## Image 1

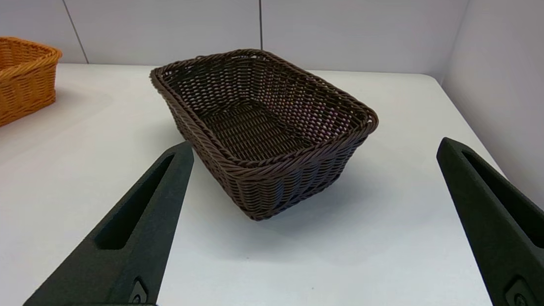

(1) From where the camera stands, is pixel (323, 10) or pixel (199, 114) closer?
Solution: Pixel (199, 114) sits closer.
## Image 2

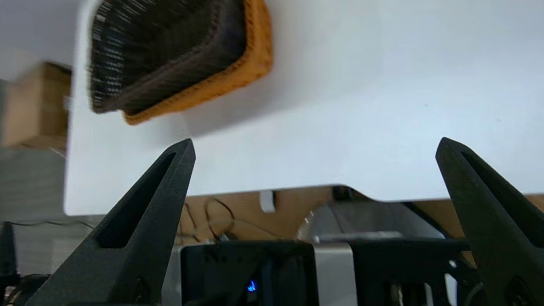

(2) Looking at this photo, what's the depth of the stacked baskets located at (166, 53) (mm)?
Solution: Estimated at 681 mm.
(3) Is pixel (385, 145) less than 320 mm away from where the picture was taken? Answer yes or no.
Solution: No.
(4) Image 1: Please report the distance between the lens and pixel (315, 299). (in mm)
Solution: I'd say 280 mm.
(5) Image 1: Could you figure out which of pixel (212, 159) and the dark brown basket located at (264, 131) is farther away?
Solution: My answer is the dark brown basket located at (264, 131).
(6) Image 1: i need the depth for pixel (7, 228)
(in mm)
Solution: It's 363 mm away.
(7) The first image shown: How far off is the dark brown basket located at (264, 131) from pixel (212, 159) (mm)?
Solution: Around 164 mm, point to point.
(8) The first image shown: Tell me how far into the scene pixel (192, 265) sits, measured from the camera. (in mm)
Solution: 313 mm, roughly.
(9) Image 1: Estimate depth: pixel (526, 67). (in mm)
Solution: I'd say 437 mm.
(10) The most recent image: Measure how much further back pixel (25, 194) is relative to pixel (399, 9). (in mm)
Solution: 2680 mm more distance.
